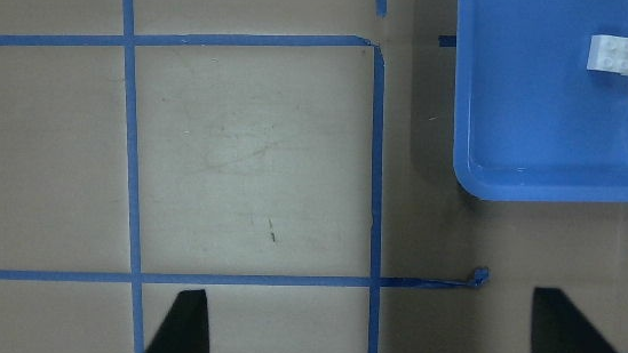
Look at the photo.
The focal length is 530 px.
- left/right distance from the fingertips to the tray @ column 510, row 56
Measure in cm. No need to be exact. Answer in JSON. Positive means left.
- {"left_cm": -15}
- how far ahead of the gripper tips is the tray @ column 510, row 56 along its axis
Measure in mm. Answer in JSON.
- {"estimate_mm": 353}
